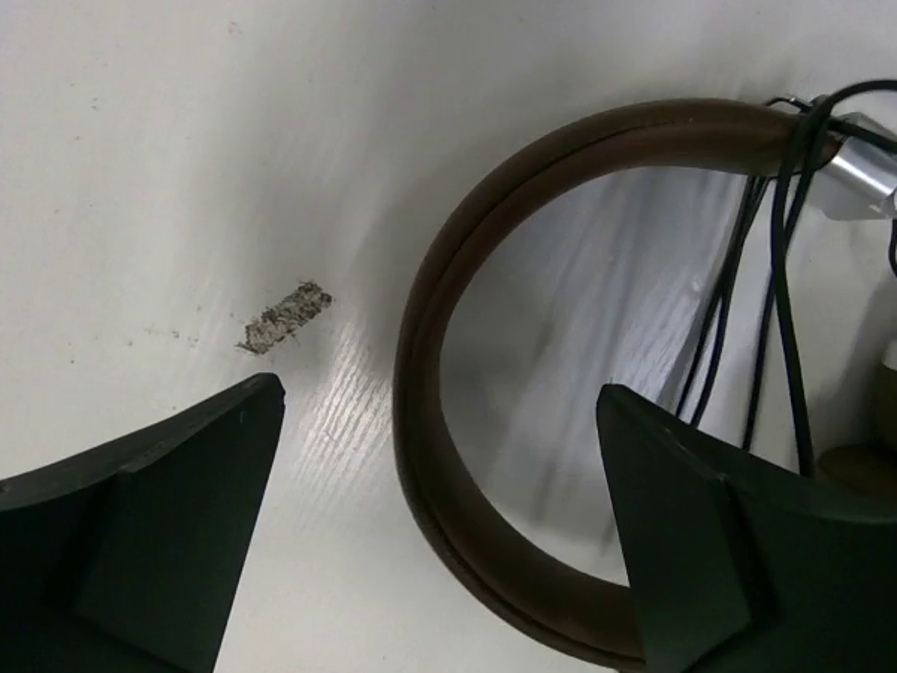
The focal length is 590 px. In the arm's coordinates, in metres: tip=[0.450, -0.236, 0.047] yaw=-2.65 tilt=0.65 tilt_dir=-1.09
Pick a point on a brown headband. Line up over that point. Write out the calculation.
Brown headband: at (568, 609)
Going straight down, the gripper lands at: (436, 390)
Offset right in the image: about 0.035 m
Offset up in the image: about -0.061 m
Image right, in the arm's axes = (cos(yaw), sin(yaw)) = (cos(-2.65), sin(-2.65)) = (-0.882, -0.472)
Image up, in the arm's axes = (-sin(yaw), cos(yaw)) = (0.472, -0.882)
Move = offset right * image right + offset up * image up = 0.035 * (-0.882, -0.472) + (-0.061) * (0.472, -0.882) = (-0.060, 0.037) m
Goal = tip + move = (0.450, -0.236) + (-0.060, 0.037) = (0.390, -0.199) m
Distance to move = sqrt((-0.060)^2 + 0.037^2) = 0.070 m
Lined up already (within 0.02 m)? 0.070 >= 0.02, so no
